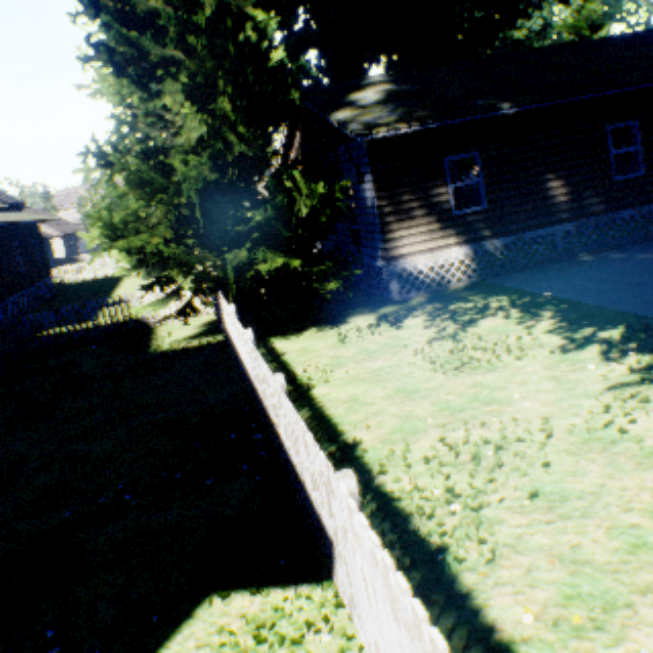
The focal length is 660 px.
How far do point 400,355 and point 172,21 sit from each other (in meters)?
8.59

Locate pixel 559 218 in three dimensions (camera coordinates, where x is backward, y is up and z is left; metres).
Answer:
(-18.54, 3.16, -6.59)

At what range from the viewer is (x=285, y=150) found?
2579cm

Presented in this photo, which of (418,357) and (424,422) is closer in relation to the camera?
(424,422)

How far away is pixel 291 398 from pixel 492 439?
13.3 feet

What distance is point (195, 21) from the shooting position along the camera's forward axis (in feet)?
45.2

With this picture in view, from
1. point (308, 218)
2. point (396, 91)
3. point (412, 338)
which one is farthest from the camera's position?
point (396, 91)

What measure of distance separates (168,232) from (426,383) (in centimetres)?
721

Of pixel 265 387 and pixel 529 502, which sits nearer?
pixel 529 502

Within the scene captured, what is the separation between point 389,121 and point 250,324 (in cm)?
624

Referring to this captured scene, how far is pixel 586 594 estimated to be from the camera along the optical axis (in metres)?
5.38

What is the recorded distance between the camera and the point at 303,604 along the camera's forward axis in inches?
232

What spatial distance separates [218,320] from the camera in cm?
1942

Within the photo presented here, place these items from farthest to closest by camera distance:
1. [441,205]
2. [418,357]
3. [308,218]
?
1. [441,205]
2. [308,218]
3. [418,357]

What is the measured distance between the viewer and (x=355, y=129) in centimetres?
1589

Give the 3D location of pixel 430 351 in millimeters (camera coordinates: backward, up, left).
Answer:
(-12568, -395, -1969)

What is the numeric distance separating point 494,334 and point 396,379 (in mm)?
2697

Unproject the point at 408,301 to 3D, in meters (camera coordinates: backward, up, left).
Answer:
(-17.48, 0.74, -2.17)

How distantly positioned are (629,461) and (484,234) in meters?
11.6

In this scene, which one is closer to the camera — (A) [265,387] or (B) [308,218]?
(A) [265,387]

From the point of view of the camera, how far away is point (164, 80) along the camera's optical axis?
14937 mm

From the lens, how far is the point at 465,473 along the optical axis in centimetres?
764

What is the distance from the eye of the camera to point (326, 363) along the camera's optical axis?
1316 centimetres
